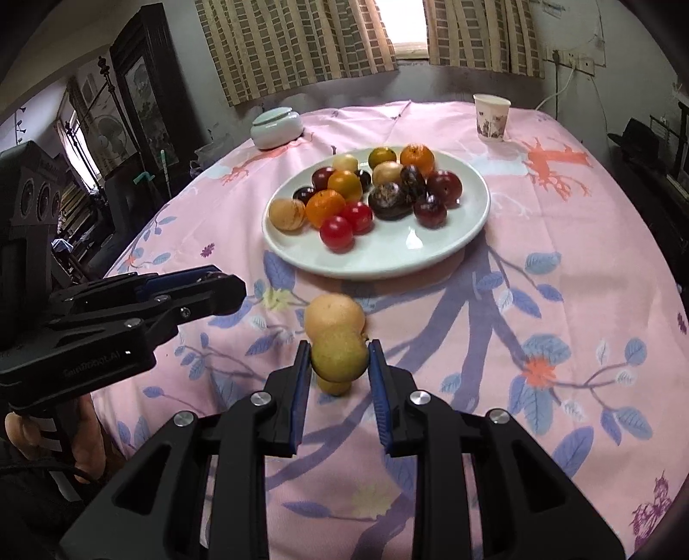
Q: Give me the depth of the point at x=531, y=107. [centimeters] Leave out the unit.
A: 73.0
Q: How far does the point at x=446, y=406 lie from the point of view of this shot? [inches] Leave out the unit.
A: 2.8
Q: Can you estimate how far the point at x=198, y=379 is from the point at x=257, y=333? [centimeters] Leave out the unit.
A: 7.2
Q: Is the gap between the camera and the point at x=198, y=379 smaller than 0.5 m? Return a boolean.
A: true
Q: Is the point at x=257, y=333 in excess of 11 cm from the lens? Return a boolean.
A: true
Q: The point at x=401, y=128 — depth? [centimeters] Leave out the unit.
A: 48.9
